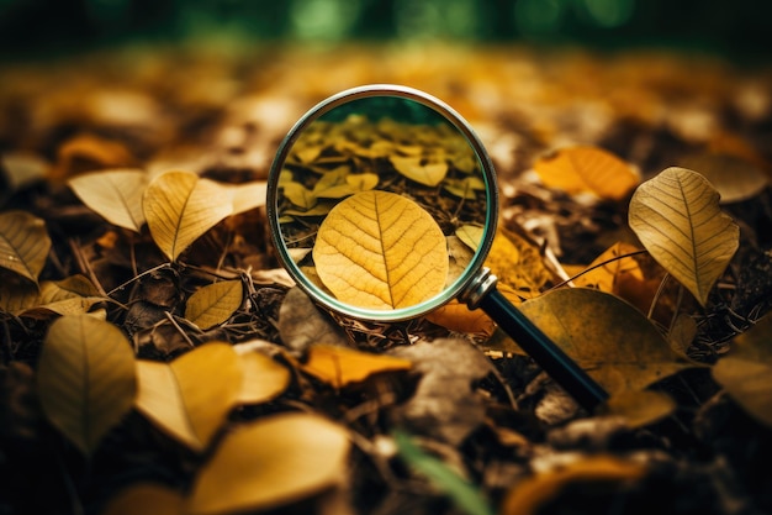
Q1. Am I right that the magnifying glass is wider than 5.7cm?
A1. yes

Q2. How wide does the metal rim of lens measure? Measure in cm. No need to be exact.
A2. roughly 9cm

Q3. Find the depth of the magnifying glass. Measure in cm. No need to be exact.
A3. roughly 25cm

